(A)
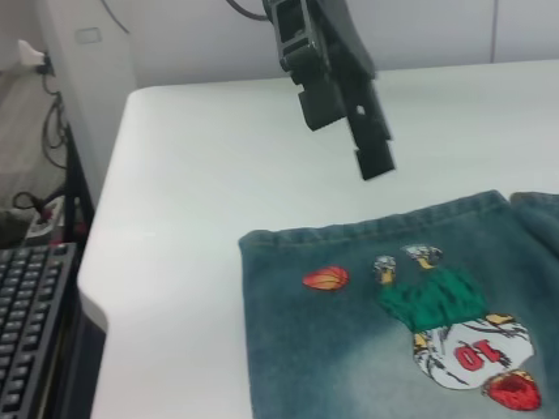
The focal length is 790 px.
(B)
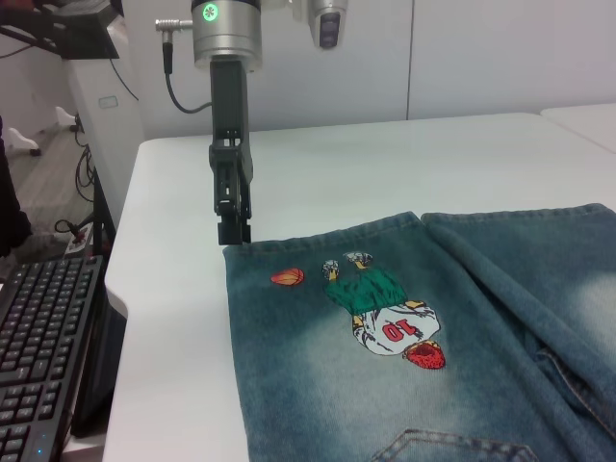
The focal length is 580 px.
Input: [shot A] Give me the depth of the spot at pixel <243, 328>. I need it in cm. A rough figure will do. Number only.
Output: 45
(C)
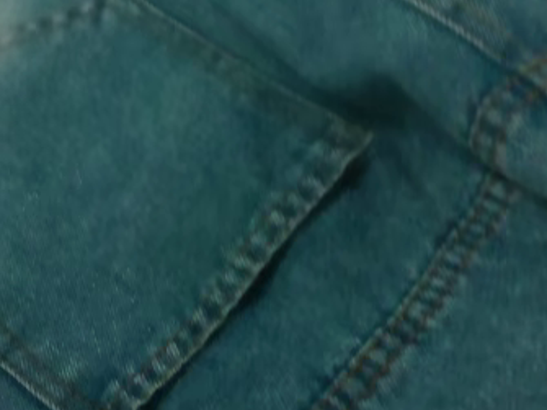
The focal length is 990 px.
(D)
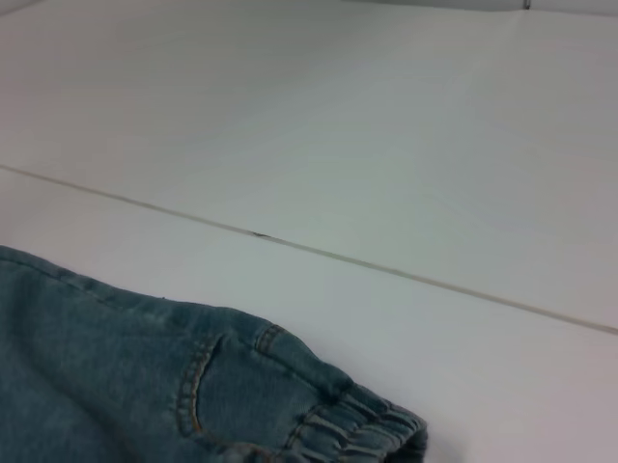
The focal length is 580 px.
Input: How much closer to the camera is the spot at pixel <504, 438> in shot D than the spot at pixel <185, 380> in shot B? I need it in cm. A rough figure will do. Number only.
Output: 7
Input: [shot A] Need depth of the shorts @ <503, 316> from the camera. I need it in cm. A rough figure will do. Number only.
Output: 44
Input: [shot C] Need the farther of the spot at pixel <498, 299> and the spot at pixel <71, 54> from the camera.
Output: spot at pixel <71, 54>
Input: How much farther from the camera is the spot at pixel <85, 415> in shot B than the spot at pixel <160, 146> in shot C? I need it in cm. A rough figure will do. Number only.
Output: 32
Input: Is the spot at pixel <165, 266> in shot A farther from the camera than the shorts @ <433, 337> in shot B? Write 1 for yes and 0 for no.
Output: 1
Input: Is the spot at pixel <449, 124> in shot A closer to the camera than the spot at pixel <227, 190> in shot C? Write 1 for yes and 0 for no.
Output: 0
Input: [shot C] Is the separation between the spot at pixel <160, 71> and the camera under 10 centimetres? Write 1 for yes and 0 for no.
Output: 0
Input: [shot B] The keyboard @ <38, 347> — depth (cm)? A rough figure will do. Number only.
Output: 67
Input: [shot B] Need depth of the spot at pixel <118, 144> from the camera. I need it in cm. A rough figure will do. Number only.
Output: 146
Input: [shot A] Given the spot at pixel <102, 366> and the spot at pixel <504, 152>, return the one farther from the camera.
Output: spot at pixel <504, 152>
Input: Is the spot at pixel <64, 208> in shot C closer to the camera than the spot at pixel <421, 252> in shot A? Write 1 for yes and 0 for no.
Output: 1
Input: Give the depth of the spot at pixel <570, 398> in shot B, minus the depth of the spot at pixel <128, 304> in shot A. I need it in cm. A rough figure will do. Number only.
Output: -13
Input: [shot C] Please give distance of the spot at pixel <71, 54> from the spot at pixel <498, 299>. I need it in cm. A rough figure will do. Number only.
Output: 16
